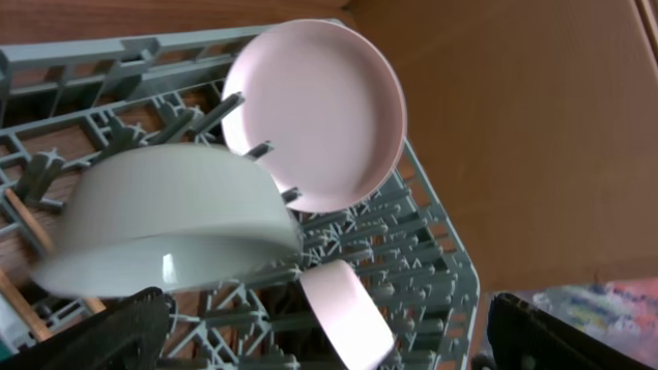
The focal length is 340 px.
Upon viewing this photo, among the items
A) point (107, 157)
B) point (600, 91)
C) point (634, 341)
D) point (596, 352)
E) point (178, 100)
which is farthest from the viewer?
point (634, 341)

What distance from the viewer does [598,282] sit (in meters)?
0.67

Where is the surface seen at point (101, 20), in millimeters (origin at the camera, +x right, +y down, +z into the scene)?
(-216, -156, 317)

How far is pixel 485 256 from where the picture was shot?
775 millimetres

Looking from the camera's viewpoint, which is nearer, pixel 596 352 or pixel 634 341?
pixel 596 352

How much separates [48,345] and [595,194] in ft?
2.62

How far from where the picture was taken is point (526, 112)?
65.7 centimetres

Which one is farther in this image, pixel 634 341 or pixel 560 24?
pixel 634 341

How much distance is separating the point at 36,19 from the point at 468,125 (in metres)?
0.70

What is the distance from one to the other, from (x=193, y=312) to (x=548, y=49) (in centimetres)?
71.2

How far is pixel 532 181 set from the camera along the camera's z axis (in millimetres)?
682

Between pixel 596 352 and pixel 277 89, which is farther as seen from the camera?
pixel 277 89

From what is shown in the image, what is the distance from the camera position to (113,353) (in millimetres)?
72

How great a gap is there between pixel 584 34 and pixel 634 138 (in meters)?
0.20

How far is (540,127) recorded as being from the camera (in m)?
0.65

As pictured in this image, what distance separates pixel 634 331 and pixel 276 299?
0.76 meters

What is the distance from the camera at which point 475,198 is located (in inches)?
29.59

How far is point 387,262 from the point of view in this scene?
1.611 feet

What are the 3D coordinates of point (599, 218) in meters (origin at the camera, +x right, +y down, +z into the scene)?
(0.520, 0.064, 0.639)

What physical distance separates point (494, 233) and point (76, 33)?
0.79 metres

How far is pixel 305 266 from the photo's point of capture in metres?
0.41

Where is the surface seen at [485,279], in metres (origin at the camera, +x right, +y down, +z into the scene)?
(0.370, 0.223, 0.791)

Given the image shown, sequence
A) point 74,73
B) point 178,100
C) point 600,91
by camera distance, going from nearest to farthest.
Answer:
1. point 74,73
2. point 178,100
3. point 600,91
